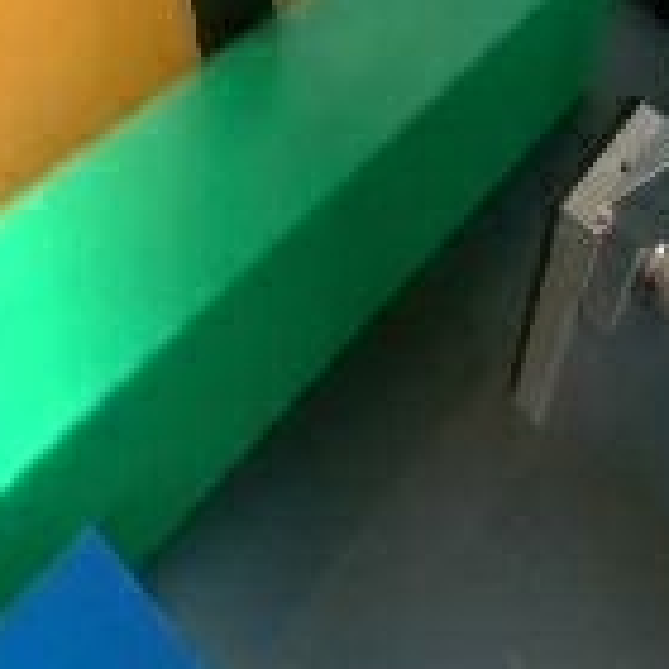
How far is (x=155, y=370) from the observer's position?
0.11m

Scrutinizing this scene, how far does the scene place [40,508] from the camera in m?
0.11

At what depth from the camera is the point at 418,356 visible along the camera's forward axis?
0.526ft

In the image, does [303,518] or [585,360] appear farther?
[585,360]

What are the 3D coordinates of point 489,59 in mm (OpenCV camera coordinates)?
(32, -43, 155)

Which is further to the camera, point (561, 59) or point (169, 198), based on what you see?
point (561, 59)

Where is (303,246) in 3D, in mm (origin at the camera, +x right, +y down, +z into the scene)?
(-5, -12, 131)

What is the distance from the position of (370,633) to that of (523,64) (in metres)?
0.10

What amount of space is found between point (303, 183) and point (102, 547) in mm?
59

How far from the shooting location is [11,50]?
148 mm

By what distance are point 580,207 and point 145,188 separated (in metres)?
0.07

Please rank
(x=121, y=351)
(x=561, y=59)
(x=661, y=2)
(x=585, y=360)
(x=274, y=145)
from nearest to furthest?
1. (x=121, y=351)
2. (x=274, y=145)
3. (x=585, y=360)
4. (x=561, y=59)
5. (x=661, y=2)

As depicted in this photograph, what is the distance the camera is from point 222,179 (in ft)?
0.43

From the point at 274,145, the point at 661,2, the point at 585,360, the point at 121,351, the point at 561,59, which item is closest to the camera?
the point at 121,351

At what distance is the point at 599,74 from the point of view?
0.21 m

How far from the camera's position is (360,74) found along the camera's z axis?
0.15 metres

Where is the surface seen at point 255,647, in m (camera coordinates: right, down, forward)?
(-0.013, 0.040, 0.127)

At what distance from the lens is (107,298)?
11.6 cm

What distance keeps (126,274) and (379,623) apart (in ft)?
0.20

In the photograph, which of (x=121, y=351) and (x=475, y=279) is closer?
(x=121, y=351)

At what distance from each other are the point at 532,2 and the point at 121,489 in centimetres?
11.5

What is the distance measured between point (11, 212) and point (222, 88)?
0.04 meters

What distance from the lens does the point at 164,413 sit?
11.9cm
